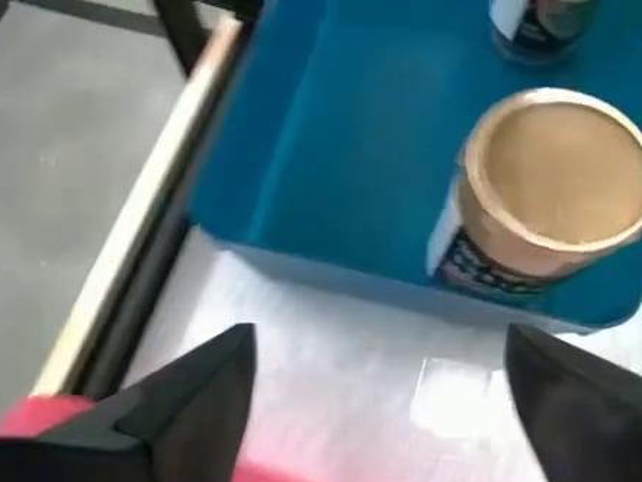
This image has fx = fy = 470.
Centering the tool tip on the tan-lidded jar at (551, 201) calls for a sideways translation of 5.3 centimetres to the right.
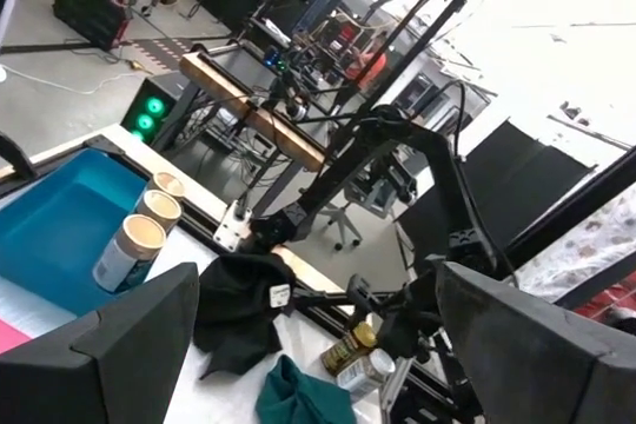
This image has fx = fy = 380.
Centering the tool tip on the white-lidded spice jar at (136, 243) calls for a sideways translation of 19.9 centimetres to the left.
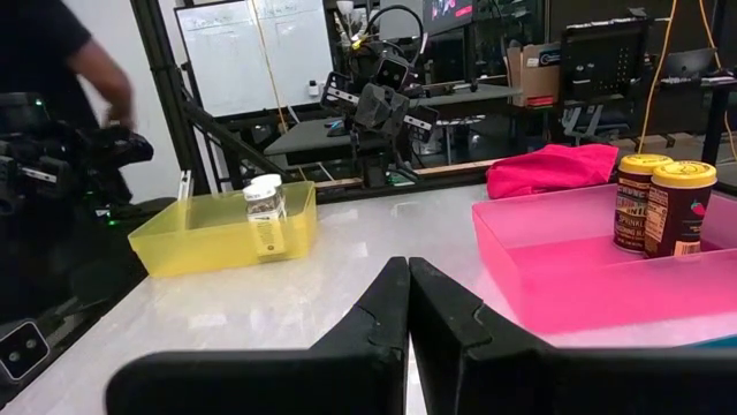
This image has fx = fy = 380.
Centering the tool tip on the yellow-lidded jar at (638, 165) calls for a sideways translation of 27.7 centimetres to the right.
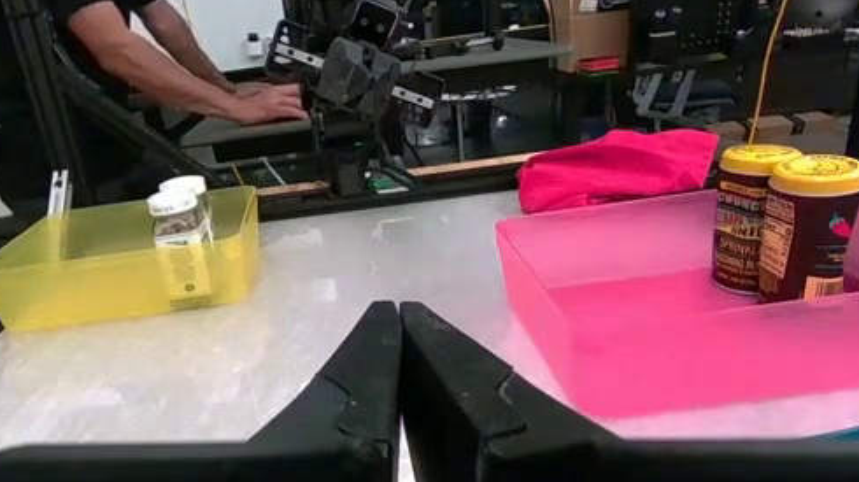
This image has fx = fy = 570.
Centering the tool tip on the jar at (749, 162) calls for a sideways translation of 27.7 centimetres to the right.
